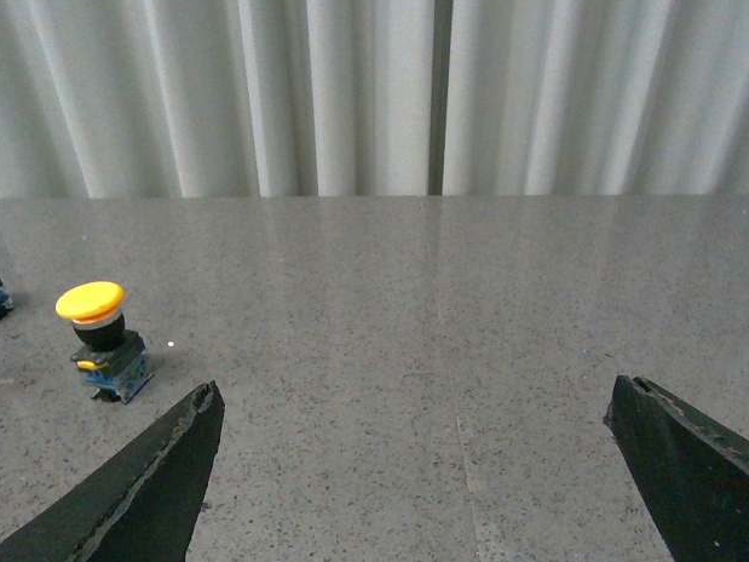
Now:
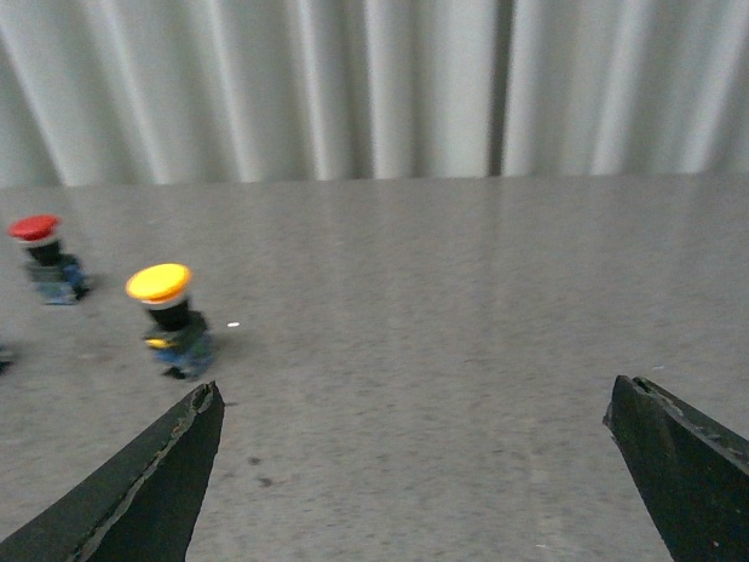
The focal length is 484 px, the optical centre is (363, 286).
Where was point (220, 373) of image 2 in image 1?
[158, 394]
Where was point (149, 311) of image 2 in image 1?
[78, 332]
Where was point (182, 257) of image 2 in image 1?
[115, 274]
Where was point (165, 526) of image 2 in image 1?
on the gripper
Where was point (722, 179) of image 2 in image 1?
[639, 201]
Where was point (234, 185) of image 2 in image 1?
[172, 201]
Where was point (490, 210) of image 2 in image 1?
[430, 227]
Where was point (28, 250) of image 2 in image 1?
out of view
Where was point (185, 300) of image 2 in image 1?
[119, 320]
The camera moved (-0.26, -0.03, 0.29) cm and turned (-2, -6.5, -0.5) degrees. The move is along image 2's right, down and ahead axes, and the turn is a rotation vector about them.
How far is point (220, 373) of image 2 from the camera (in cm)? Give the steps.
Same point in image 1: (158, 394)
Lens distortion: small
Without the rotation = (158, 394) rotated by (2, 6.5, 0.5) degrees = (220, 371)
Parallax in y = 371 − 373 = -2 px, too small to triangulate
Depth by eye ≈ 34.5 cm
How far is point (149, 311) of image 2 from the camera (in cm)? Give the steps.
Same point in image 1: (78, 332)
Lens distortion: small
Without the rotation = (78, 332) rotated by (2, 6.5, 0.5) degrees = (148, 311)
Parallax in x = 148 − 149 = -1 px, too small to triangulate
Depth by eye ≈ 31.0 cm
